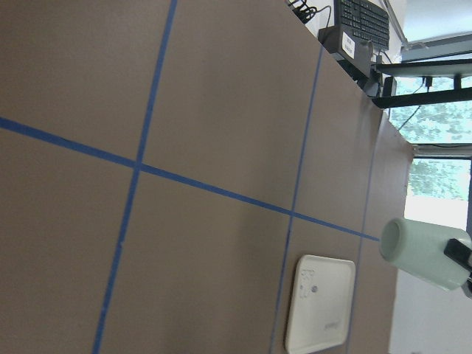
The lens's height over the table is 408 millimeters.
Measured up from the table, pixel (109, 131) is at 0 millimeters.
